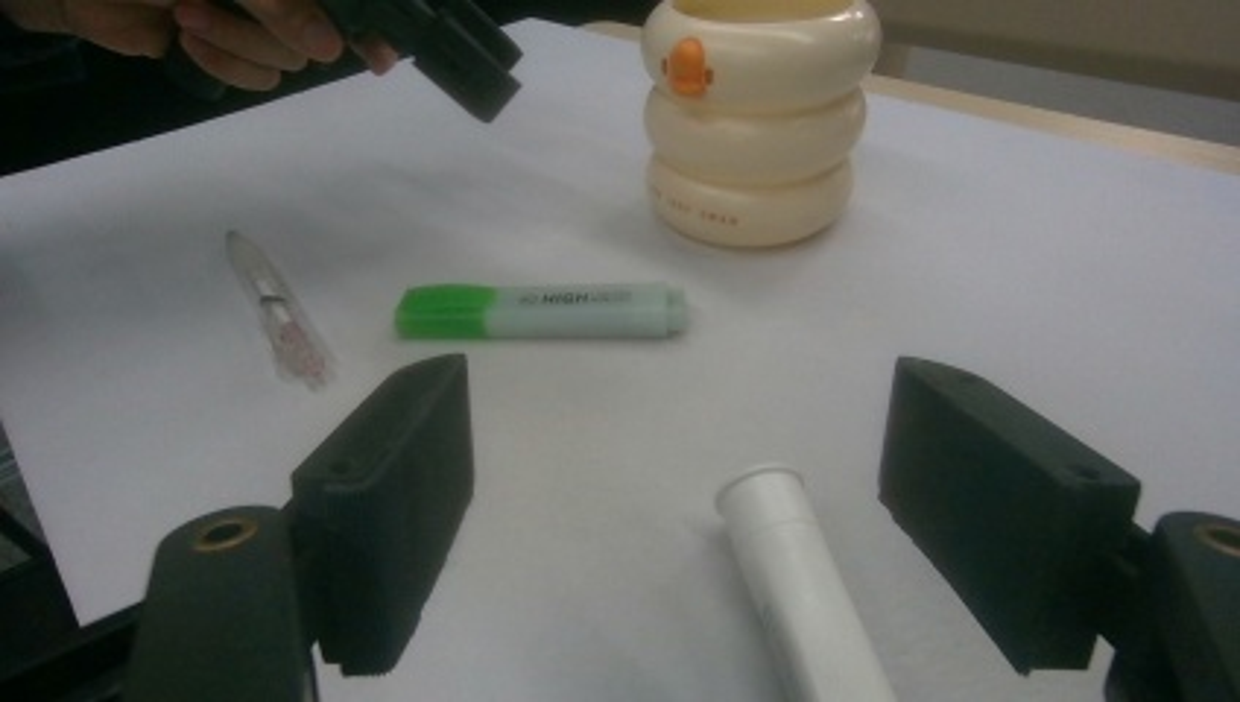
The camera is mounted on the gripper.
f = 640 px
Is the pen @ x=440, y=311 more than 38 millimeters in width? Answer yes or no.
no
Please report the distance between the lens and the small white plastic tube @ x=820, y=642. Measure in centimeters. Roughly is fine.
14 centimeters
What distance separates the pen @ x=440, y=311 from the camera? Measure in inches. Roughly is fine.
10 inches
